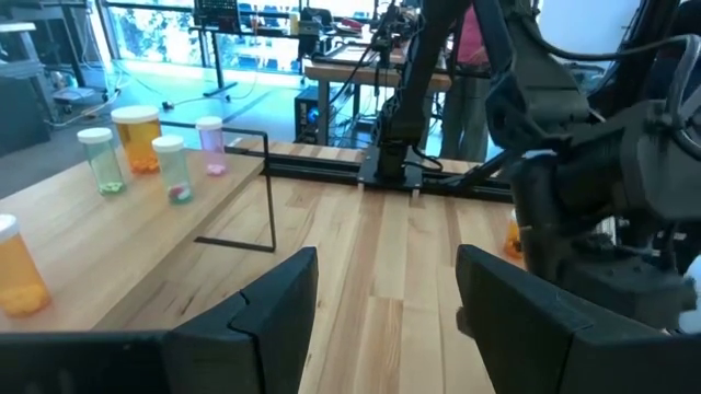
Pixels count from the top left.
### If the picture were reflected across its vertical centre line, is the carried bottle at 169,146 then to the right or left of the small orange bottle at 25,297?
left

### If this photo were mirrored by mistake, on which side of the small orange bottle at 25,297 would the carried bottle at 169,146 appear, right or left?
left

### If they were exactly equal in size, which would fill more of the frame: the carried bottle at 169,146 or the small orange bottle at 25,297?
the small orange bottle

